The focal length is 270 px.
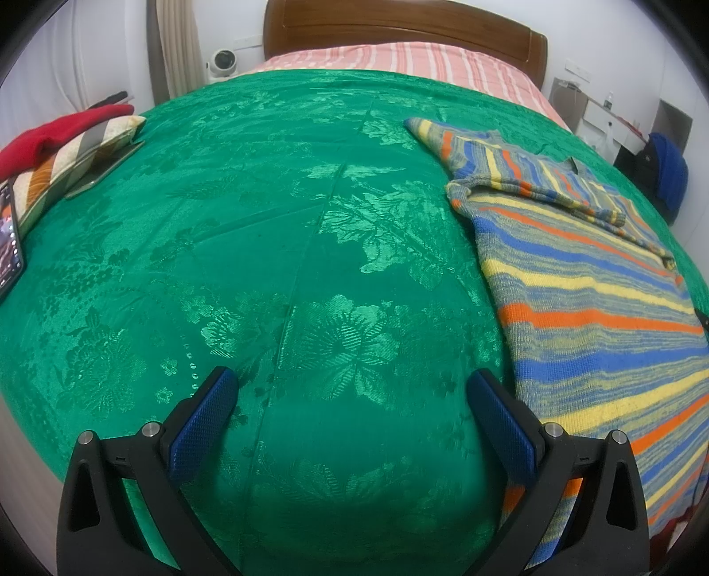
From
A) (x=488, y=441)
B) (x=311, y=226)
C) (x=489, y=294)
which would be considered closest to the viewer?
(x=488, y=441)

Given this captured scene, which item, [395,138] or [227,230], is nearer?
[227,230]

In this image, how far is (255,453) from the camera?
0.241ft

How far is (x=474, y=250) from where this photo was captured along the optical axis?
137mm

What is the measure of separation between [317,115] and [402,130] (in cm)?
10.3

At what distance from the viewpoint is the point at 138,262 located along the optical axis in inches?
4.67

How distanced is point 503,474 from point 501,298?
0.247 ft

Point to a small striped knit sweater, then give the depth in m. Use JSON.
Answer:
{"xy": [585, 301], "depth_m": 0.111}

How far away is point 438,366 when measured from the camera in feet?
0.316

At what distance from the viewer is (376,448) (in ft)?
0.255

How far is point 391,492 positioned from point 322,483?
0.022 metres

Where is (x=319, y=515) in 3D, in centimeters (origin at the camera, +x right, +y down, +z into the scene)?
(-1.0, 6.8, 6.3)

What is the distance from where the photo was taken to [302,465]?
0.073 m

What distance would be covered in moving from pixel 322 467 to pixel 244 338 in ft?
0.180

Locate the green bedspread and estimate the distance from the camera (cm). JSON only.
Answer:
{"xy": [275, 248], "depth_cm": 12.8}

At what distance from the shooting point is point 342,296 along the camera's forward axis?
4.44 inches

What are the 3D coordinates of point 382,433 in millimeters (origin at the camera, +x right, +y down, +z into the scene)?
(10, 46, 81)

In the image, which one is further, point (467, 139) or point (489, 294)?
point (467, 139)

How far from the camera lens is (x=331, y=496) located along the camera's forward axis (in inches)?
2.64

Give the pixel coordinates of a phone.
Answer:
(9, 239)
